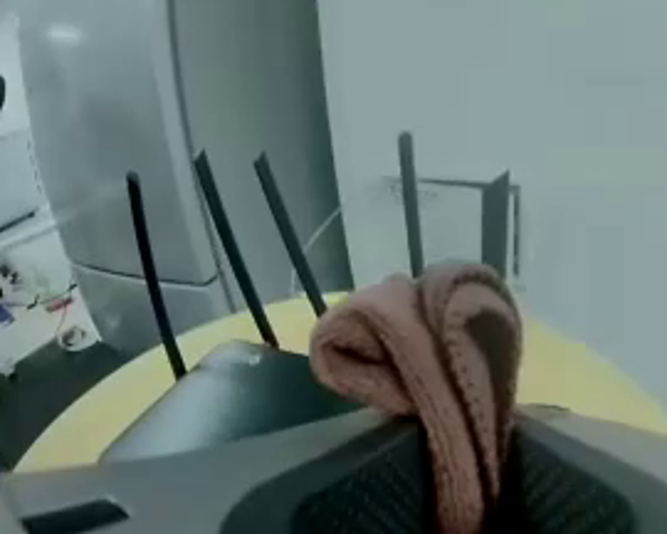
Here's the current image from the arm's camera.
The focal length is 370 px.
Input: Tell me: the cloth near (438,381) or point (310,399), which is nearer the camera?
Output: cloth near (438,381)
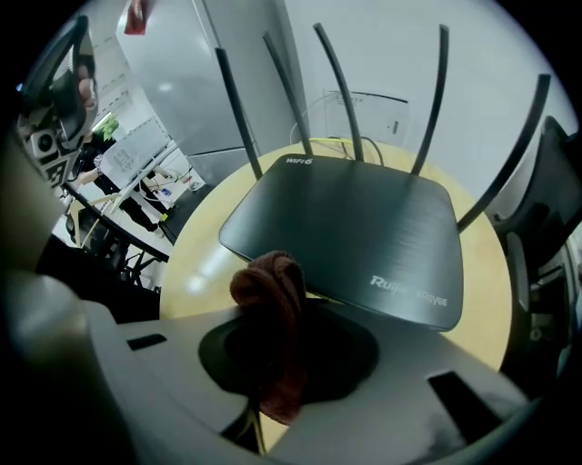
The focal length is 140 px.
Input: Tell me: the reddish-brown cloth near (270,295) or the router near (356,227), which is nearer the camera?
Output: reddish-brown cloth
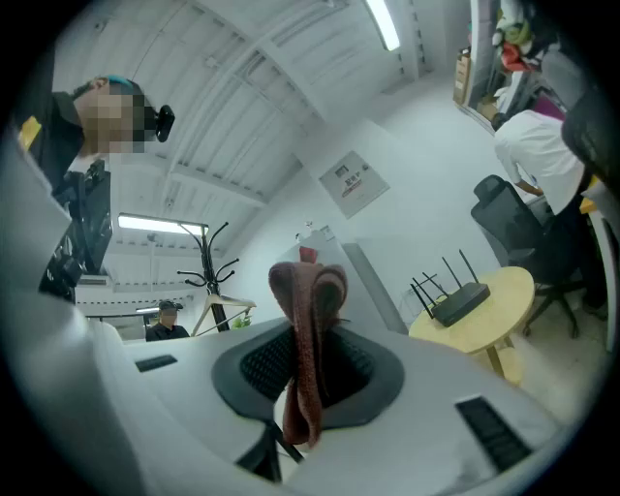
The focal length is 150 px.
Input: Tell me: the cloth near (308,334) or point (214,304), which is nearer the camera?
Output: cloth near (308,334)
